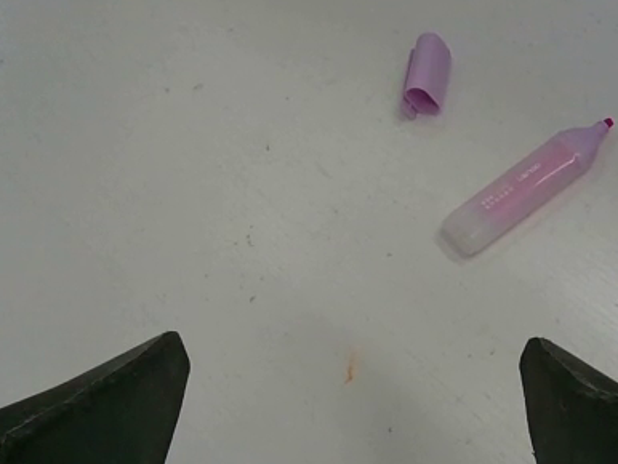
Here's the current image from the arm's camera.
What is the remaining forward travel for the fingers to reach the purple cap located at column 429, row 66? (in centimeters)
~21.7 centimeters
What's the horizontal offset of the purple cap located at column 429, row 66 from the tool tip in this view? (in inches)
right by 1.3 inches
